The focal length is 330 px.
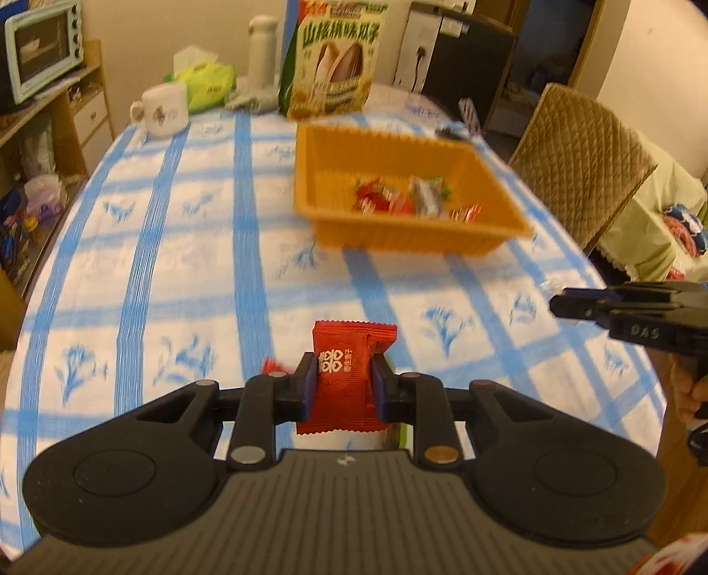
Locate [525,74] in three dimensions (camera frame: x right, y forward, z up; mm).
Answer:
(2330, 3184, 2657)

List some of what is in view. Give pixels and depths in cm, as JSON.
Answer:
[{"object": "red snack packet", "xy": [350, 376], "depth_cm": 13.2}]

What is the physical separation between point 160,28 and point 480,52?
1.170m

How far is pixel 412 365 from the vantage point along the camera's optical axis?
0.926 feet

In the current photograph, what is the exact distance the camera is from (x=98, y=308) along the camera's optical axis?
0.858 ft

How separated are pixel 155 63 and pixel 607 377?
5.164 ft

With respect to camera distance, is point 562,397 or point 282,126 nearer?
point 562,397

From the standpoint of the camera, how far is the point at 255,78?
0.667 m

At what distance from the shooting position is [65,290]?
265mm

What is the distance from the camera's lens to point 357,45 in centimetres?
50.6

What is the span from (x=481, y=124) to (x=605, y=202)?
22.72 inches

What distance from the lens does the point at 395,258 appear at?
367 mm

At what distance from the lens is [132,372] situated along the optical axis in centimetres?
23.2

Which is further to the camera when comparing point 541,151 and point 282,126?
point 541,151

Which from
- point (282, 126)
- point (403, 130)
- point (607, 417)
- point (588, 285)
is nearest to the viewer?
point (607, 417)

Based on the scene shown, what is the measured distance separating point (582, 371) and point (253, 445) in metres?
0.386

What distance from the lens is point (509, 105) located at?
8.907ft

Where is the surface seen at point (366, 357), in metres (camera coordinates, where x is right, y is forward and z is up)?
(0.009, 0.137, -0.033)
